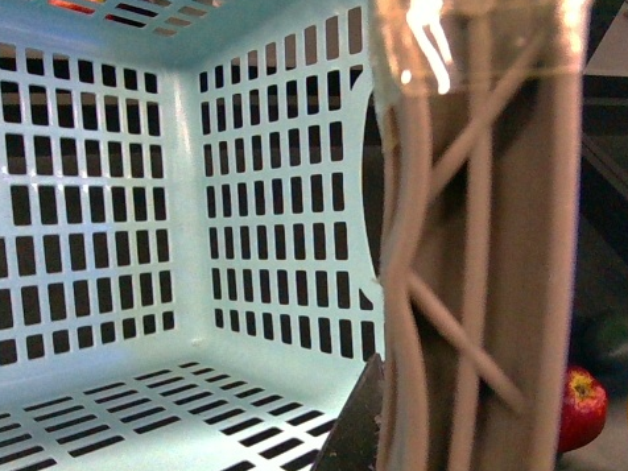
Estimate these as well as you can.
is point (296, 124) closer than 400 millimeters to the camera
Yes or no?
Yes.
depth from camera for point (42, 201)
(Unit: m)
0.308
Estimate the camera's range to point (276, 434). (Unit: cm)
25.8
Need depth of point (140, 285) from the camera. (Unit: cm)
34.5
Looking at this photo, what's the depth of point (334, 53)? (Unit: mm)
281
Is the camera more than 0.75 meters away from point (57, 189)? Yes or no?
No.
